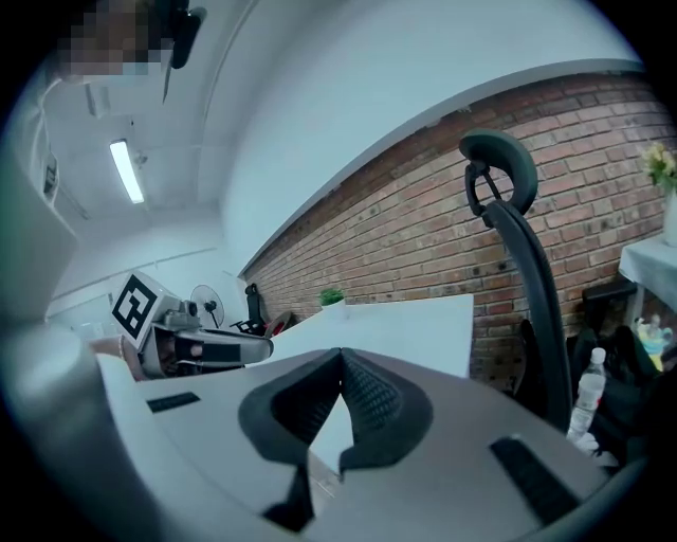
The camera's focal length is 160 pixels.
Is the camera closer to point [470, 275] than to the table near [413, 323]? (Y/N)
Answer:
N
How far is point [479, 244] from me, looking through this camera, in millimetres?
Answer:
523
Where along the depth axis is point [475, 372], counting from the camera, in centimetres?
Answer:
61.7
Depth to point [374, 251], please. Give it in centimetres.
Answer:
87.2
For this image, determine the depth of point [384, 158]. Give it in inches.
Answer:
27.0
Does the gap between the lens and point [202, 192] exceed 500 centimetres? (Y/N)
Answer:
N
